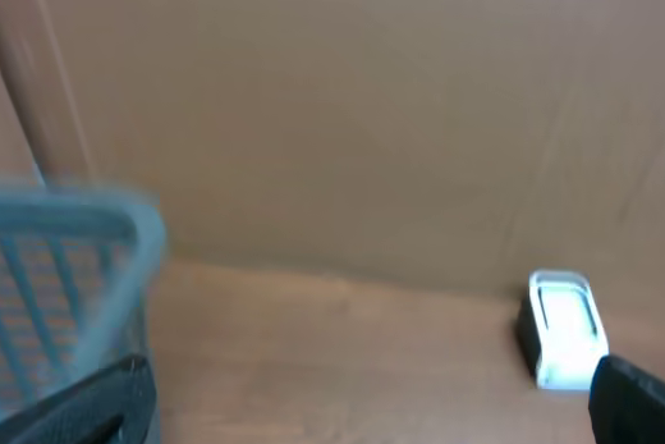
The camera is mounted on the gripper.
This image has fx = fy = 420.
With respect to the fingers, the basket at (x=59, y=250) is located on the left.
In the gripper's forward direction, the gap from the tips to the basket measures 19.5 centimeters.
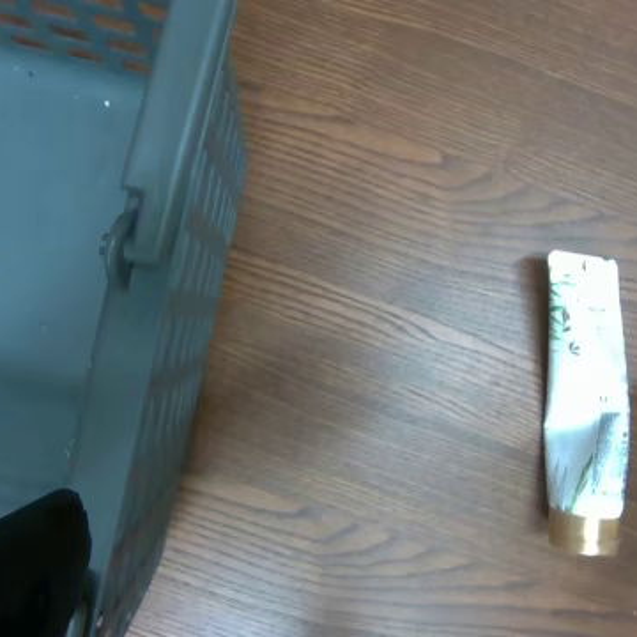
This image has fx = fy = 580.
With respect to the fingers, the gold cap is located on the right.
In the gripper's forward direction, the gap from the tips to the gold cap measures 21.6 centimeters.
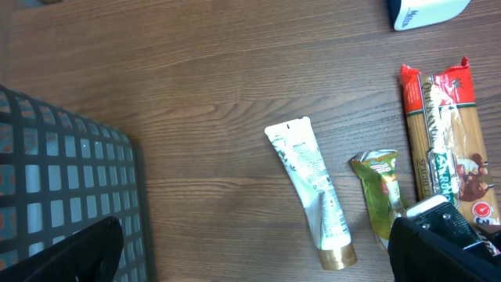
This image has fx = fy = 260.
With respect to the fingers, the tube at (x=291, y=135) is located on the right.
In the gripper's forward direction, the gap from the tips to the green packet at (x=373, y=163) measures 20.7 centimeters.
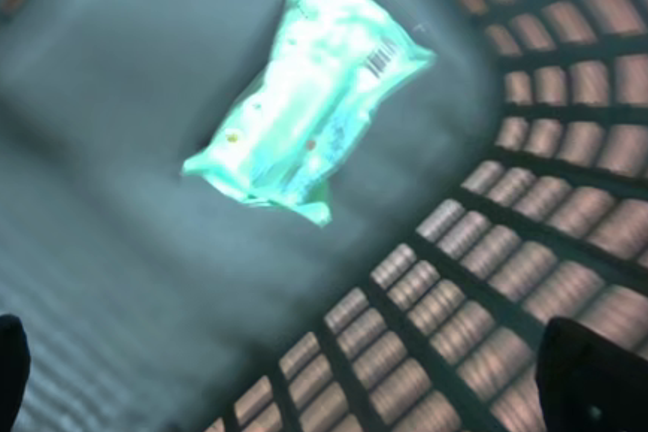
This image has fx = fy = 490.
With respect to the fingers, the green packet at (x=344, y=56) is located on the right.
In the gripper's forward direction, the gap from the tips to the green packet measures 17.9 centimeters.
